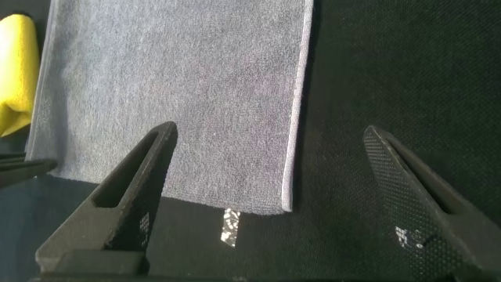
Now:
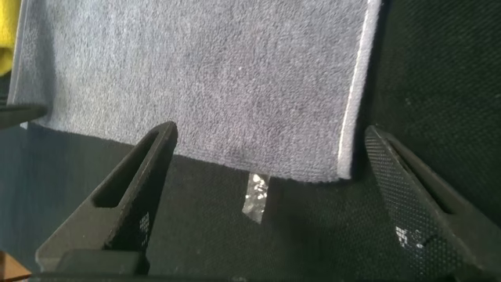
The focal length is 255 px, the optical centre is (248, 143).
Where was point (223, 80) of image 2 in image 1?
[203, 141]
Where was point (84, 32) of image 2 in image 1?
[93, 100]
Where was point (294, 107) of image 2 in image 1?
[253, 162]
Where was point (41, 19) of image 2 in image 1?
[55, 87]
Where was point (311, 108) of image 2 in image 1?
[263, 162]
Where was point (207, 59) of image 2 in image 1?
[191, 126]
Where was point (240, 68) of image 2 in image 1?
[215, 133]
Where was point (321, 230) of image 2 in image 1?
[276, 250]
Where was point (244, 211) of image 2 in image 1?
[222, 238]
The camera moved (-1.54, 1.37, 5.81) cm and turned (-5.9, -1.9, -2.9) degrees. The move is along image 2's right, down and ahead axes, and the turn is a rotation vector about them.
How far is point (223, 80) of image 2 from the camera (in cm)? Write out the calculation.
Match in image 1: (203, 141)
Lens distortion: small
Without the rotation = (203, 141) rotated by (5.9, 1.9, 2.9) degrees = (212, 113)
Disparity in y = 113 - 80 = 33 px
Pixels from centre = 113 - 143 = -30 px
Depth = (focal length · move down - pixels from centre · move ahead) / disparity = (255 · 1.37 - (-30) · 5.81) / 33 = (349.35 - (-174.3)) / 33 = 523.65 / 33 = 15.9 cm
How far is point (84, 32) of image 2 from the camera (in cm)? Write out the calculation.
Match in image 1: (93, 100)
Lens distortion: small
Without the rotation = (93, 100) rotated by (5.9, 1.9, 2.9) degrees = (104, 66)
Disparity in y = 66 - 32 = 34 px
Pixels from centre = 66 - 143 = -77 px
Depth = (focal length · move down - pixels from centre · move ahead) / disparity = (255 · 1.37 - (-77) · 5.81) / 34 = (349.35 - (-447.37)) / 34 = 796.72 / 34 = 23.4 cm
